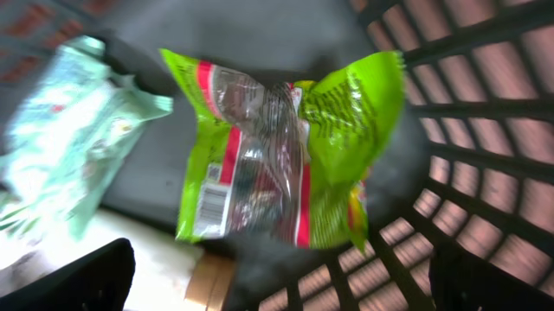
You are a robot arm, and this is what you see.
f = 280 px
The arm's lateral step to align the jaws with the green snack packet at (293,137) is 10 millimeters to the right.
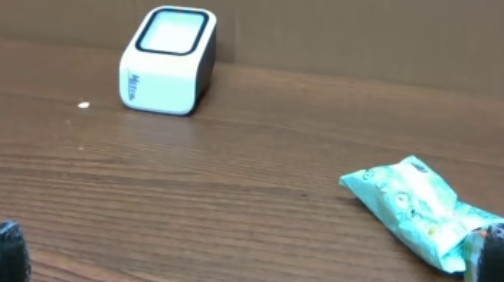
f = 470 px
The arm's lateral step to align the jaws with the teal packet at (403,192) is 115 millimeters to the right.
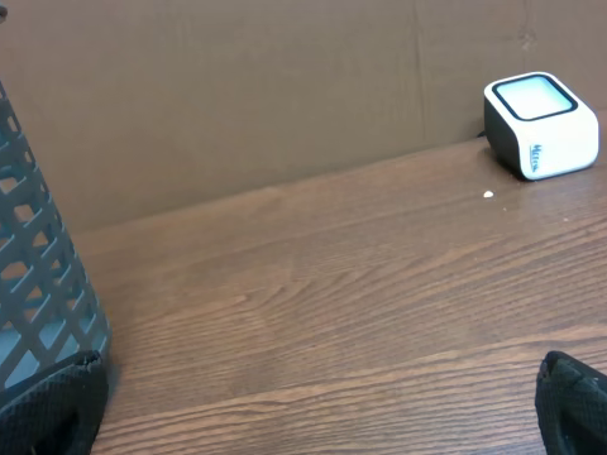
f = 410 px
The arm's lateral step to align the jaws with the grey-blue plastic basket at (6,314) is 172 millimeters to the left.
